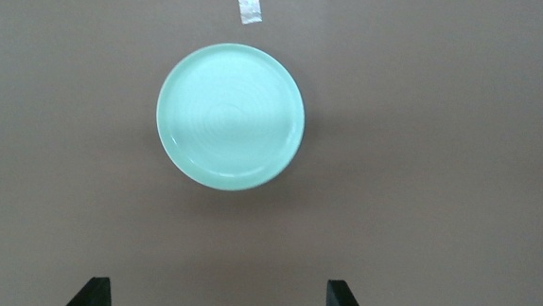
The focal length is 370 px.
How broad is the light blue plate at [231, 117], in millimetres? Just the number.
185
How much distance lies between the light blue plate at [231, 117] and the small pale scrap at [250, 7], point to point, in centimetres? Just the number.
13.6
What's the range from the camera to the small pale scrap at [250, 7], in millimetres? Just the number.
443
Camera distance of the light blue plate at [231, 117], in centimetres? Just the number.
47.4
